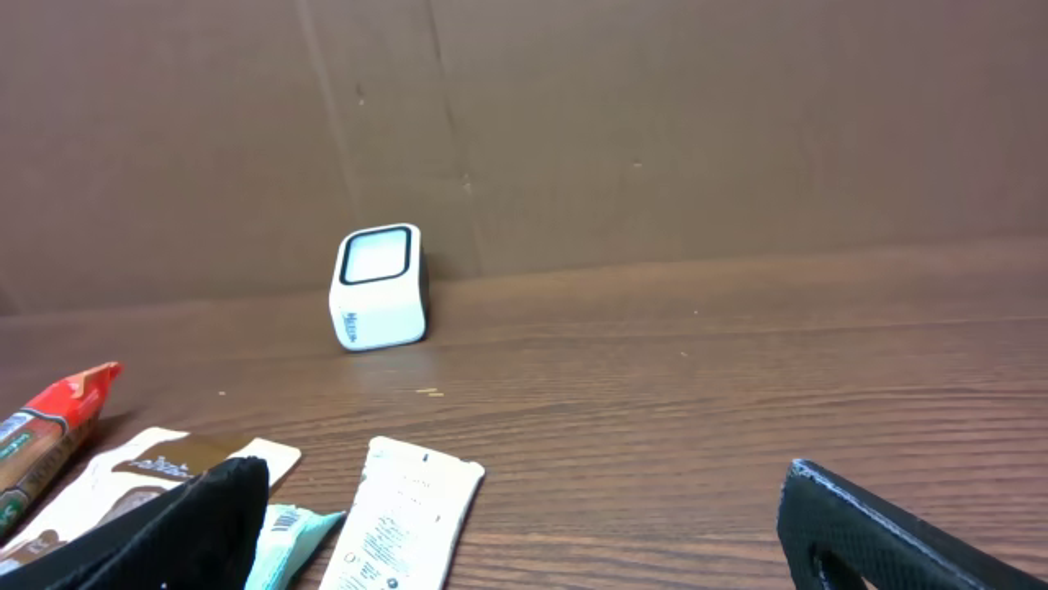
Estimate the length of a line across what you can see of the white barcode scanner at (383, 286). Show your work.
Actual span ~ 9.4 cm
Endpoints: (330, 294), (426, 280)
Apparent span = sqrt((426 - 330)**2 + (294 - 280)**2) = 97 px
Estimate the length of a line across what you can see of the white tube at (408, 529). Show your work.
Actual span ~ 6.0 cm
Endpoints: (351, 509), (454, 546)
Apparent span = sqrt((454 - 351)**2 + (546 - 509)**2) = 109 px
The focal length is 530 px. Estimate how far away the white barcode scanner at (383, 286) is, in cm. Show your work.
Distance from the camera = focal length * actual span / apparent span = 530 * 9.4 / 97 = 51.4 cm
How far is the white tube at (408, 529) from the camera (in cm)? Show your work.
Distance from the camera = focal length * actual span / apparent span = 530 * 6.0 / 109 = 29.2 cm
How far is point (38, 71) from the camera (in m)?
0.635
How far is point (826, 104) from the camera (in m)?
0.520
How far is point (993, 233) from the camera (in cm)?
54.7
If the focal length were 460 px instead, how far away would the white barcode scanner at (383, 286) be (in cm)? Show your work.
Distance from the camera = focal length * actual span / apparent span = 460 * 9.4 / 97 = 44.6 cm
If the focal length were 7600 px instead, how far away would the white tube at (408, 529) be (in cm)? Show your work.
Distance from the camera = focal length * actual span / apparent span = 7600 * 6.0 / 109 = 418.3 cm
